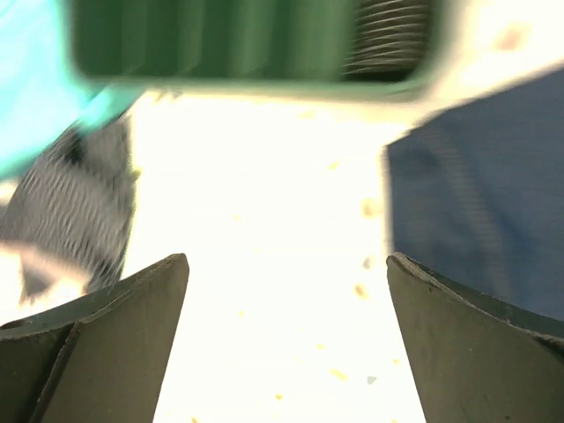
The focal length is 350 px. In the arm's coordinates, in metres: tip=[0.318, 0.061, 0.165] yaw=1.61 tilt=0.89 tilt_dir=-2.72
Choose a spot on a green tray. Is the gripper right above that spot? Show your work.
Green tray: at (286, 48)
Where the gripper would land: (366, 226)
Offset right in the image: about -0.065 m
Offset up in the image: about 0.151 m
Image right, in the arm's axes = (cos(yaw), sin(yaw)) = (cos(1.61), sin(1.61)) = (-0.039, 0.999)
Image up, in the arm's axes = (-sin(yaw), cos(yaw)) = (-0.999, -0.039)
Move = offset right * image right + offset up * image up = -0.065 * (-0.039, 0.999) + 0.151 * (-0.999, -0.039) = (-0.148, -0.071) m
Goal = tip + move = (0.318, 0.061) + (-0.148, -0.071) = (0.170, -0.010) m
Length of the move = sqrt((-0.148)^2 + (-0.071)^2) = 0.164 m
Lined up (within 0.02 m)? 0.164 >= 0.02, so no
